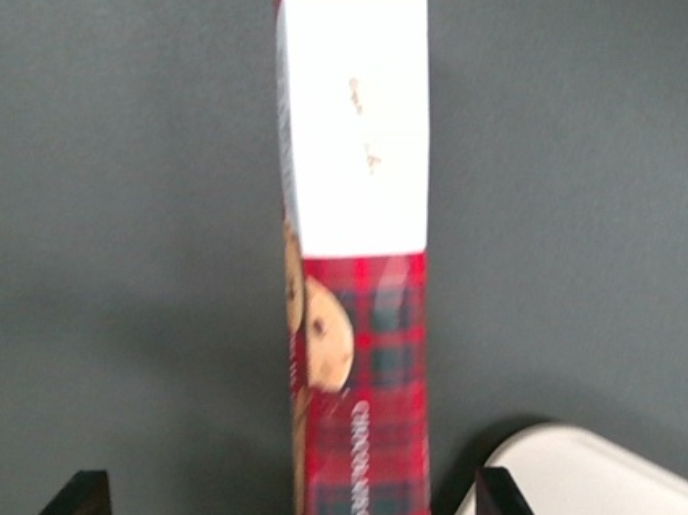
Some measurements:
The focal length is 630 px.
In this image, the depth of the red cookie box at (359, 278) is roughly 18 centimeters.
Comparing how far the surface at (44, 128) and the surface at (646, 410) are from the camera, the farther is the surface at (646, 410).
In camera coordinates, the surface at (435, 29) has a depth of 26 centimeters.
In this image, the depth of the surface at (453, 260) is roughly 27 centimeters.
